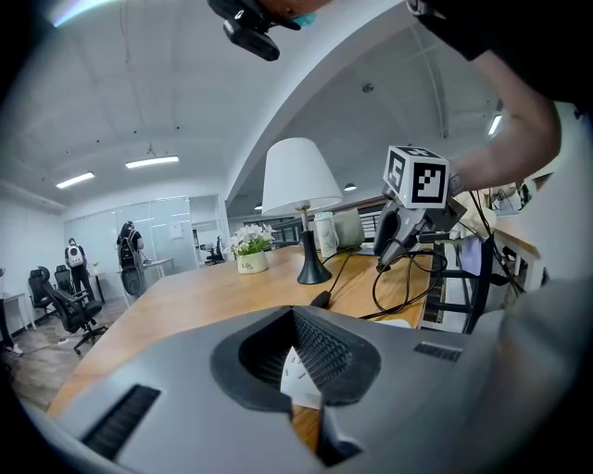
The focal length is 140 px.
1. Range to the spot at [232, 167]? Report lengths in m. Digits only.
2.90
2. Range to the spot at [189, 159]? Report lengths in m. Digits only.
3.01
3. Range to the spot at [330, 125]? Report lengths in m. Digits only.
2.54
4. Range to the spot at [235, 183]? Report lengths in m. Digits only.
2.89
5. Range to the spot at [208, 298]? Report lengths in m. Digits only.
0.33
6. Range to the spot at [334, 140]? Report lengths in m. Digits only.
3.07
